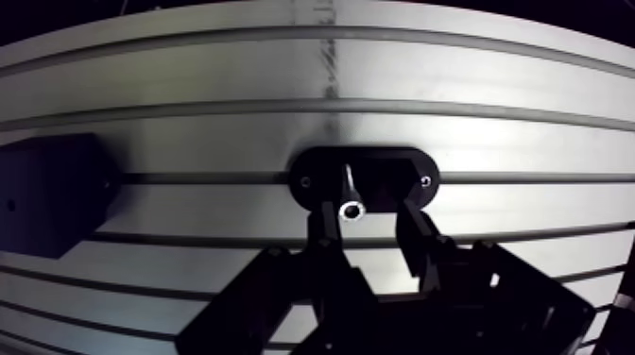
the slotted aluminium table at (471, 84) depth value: 232 mm
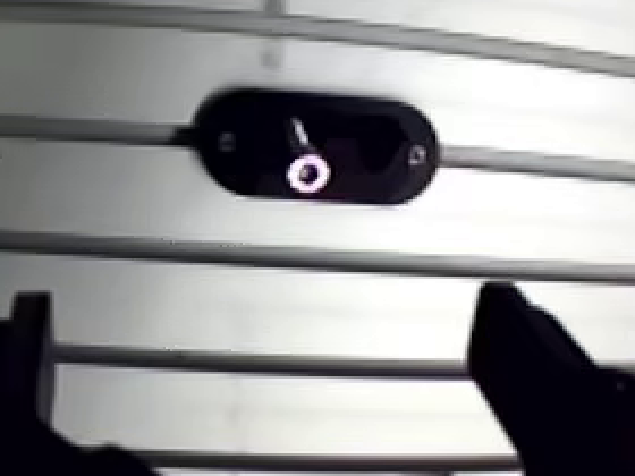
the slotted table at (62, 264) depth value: 365 mm
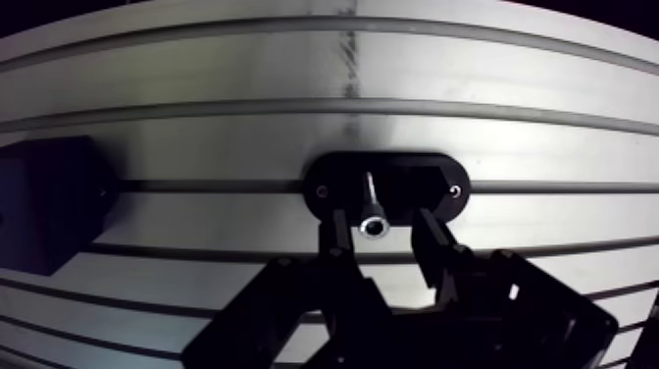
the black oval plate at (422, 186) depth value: 223 mm
